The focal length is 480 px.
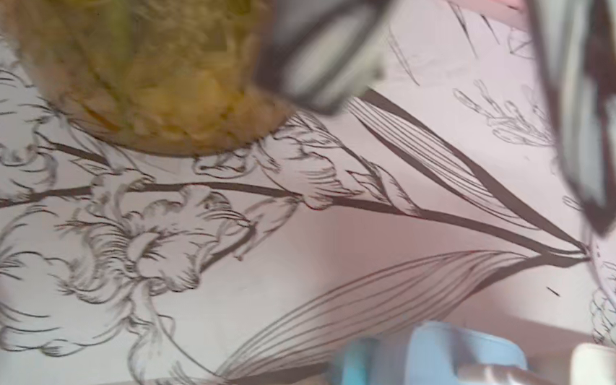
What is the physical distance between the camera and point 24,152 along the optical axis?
0.225 m

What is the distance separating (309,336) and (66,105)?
13.3 centimetres

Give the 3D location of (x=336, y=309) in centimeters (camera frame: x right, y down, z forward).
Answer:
(1.4, 5.0, 21.9)

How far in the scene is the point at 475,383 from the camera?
0.458 ft

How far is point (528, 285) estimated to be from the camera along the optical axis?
9.34 inches

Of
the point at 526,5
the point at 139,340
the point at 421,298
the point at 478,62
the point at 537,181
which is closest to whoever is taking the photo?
the point at 526,5

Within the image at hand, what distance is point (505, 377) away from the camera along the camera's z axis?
0.441ft

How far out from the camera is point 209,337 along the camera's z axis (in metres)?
0.208

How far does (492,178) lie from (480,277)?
0.055m

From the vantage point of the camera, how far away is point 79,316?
20.5 centimetres

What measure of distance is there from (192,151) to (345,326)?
10.1 cm

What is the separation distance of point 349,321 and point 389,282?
1.04 inches

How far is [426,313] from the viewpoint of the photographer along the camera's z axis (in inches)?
8.83

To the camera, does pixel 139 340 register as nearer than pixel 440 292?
Yes

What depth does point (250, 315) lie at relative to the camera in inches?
8.39

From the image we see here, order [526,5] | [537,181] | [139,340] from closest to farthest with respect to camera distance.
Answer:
[526,5] → [139,340] → [537,181]

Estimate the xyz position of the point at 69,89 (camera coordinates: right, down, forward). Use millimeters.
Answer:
(-86, -35, 202)

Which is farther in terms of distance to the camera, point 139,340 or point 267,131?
point 267,131

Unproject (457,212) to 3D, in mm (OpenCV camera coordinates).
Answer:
(79, 10, 246)

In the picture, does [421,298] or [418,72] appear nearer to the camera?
[421,298]

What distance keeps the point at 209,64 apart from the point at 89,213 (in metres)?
0.082

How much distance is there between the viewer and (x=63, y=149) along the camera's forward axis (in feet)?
0.748

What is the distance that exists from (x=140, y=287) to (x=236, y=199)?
53 mm
